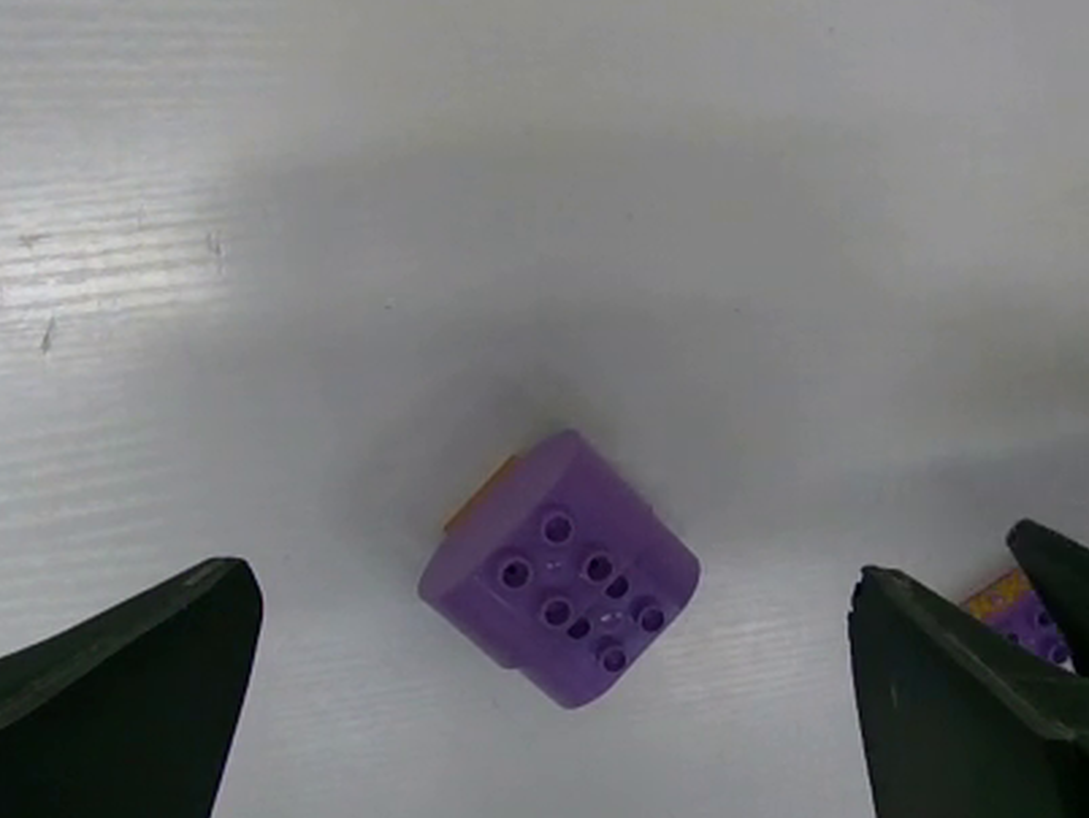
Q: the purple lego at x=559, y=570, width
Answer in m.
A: roughly 0.067 m
